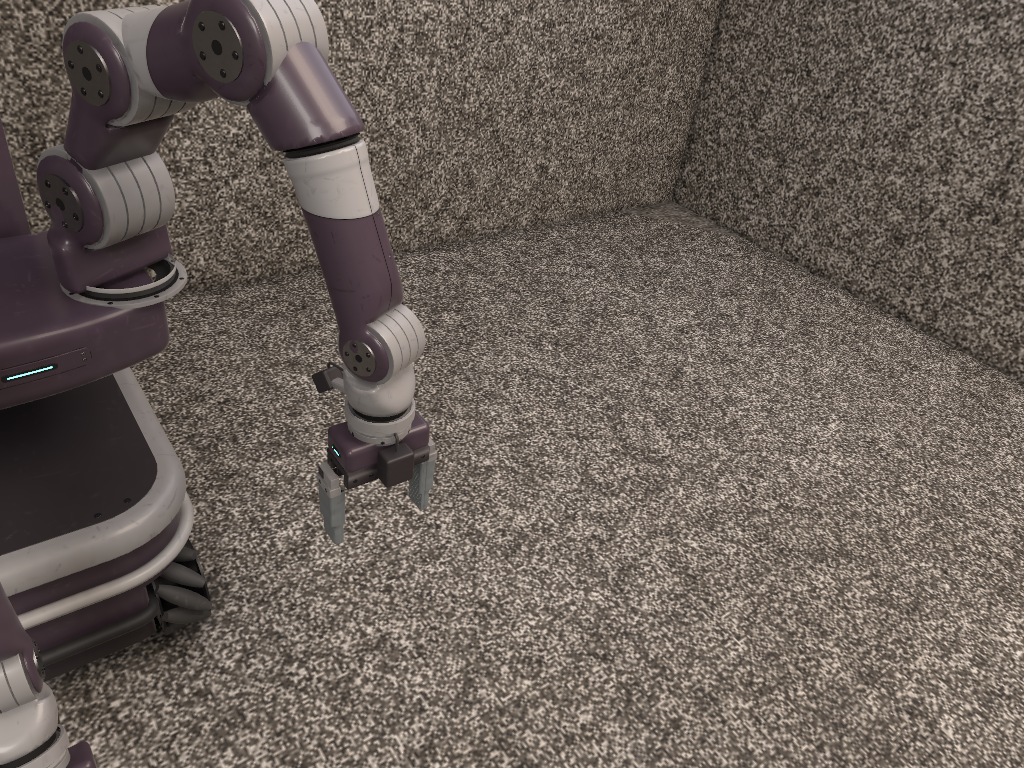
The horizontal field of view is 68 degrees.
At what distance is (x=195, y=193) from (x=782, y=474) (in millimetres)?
1347

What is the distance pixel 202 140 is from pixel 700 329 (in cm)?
121.6

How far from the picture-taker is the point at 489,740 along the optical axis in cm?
95.3

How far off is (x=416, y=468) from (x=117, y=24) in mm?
503

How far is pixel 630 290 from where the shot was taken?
6.598 ft

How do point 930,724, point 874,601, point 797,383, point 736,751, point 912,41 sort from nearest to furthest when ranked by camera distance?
1. point 736,751
2. point 930,724
3. point 874,601
4. point 797,383
5. point 912,41

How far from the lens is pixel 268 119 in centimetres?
59.9

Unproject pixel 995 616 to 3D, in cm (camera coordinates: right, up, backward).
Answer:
(78.5, -37.7, -122.4)

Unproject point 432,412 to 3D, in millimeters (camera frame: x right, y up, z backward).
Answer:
(-156, -56, -1483)

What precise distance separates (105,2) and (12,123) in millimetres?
275

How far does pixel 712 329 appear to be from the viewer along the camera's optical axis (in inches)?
74.44

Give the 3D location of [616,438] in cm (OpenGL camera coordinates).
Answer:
(20.6, -10.7, -148.5)

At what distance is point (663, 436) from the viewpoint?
150.9cm

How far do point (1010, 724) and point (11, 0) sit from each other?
1921 millimetres

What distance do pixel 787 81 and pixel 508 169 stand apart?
2.738ft

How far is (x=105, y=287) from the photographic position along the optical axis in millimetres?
838

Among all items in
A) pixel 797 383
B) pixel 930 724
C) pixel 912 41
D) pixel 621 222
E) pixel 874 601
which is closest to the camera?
pixel 930 724

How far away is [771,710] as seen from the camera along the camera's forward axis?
3.397 feet

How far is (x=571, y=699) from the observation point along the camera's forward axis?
3.324ft

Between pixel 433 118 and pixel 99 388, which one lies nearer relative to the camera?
pixel 99 388

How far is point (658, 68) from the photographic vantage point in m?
2.23

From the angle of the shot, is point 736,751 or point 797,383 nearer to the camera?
point 736,751

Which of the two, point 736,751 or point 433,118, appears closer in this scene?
point 736,751
